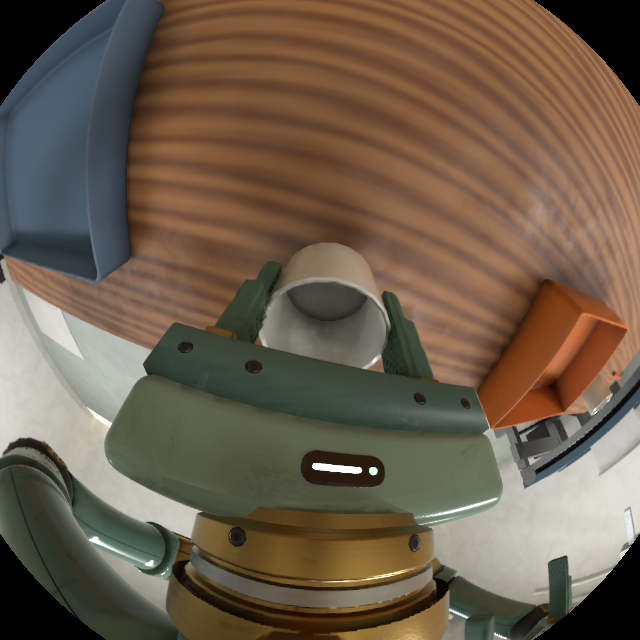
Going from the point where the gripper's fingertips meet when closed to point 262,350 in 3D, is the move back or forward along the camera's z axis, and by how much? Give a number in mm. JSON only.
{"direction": "back", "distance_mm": 86}

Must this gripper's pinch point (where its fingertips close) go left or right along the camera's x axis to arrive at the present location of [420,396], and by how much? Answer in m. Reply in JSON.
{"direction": "right", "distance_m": 0.024}

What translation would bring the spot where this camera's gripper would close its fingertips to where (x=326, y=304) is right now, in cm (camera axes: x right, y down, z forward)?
(-0.2, 0.8, 2.8)

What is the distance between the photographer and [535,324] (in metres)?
0.18

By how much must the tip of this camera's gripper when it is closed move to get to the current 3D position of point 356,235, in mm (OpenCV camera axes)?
(22, -47, 23)

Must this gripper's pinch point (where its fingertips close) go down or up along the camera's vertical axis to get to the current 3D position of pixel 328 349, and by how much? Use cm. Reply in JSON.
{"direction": "down", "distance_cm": 4.1}

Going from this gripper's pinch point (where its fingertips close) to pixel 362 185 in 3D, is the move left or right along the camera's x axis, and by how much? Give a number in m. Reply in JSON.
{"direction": "right", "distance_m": 0.025}

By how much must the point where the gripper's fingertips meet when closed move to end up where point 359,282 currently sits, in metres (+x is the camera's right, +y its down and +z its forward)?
(0.012, 0.003, -0.044)

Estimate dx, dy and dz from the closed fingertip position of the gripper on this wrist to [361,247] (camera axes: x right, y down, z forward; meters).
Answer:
(0.027, -0.039, 0.029)

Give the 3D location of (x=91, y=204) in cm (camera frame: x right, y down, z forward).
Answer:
(-19.1, -9.7, 10.8)

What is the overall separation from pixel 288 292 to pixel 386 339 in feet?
0.28

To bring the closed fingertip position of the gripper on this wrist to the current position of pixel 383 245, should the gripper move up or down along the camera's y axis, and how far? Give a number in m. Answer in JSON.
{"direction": "up", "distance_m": 0.040}

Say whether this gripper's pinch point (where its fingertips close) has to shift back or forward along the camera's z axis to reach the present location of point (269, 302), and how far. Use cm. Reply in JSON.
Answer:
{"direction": "back", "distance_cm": 4.0}

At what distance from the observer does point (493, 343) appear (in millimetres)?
231

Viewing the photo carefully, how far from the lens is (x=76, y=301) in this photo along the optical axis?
23.7cm

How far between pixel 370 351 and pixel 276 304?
0.220ft

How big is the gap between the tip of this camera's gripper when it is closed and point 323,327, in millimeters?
40

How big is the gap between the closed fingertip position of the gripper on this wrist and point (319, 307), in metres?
0.03

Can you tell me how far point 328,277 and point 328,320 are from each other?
0.285 ft

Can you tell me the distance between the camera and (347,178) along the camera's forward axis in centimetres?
14.8
